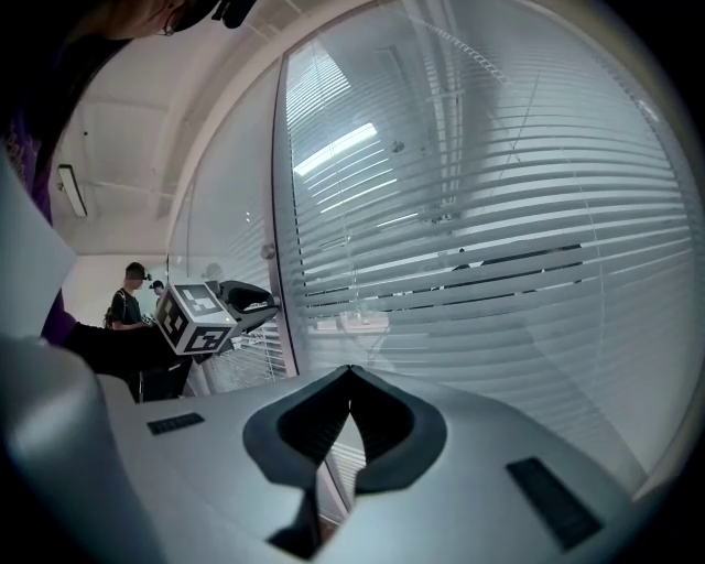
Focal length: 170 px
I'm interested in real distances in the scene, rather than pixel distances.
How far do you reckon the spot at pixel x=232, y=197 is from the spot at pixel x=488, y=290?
78.3 centimetres
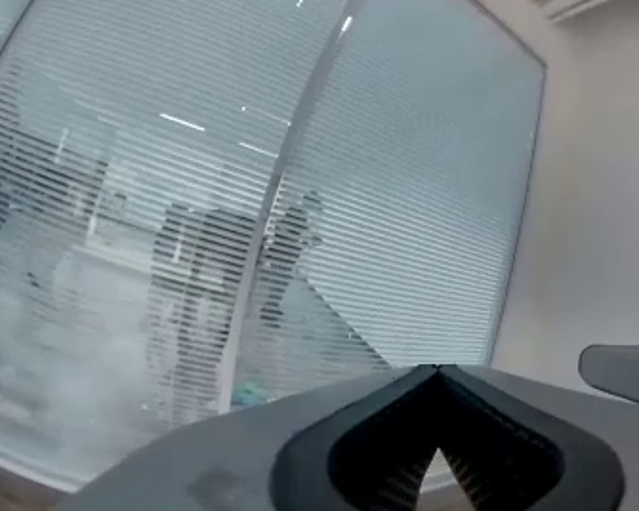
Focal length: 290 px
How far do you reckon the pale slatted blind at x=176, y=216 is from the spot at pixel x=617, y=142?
189.8 centimetres
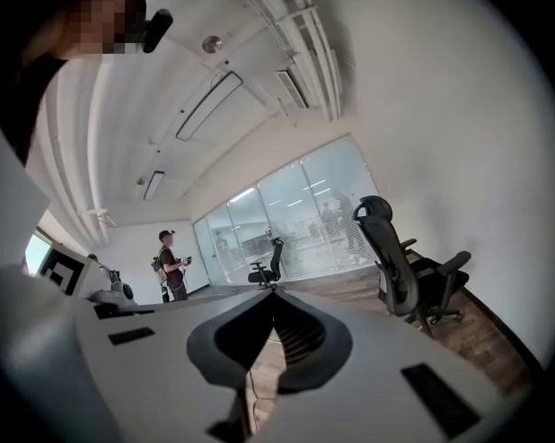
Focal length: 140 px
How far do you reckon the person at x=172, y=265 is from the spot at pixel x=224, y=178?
253.8 centimetres
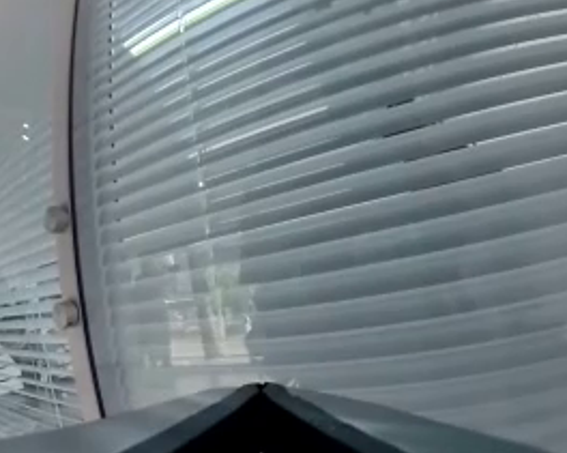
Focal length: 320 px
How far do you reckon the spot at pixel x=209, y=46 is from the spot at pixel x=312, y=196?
19.6 centimetres
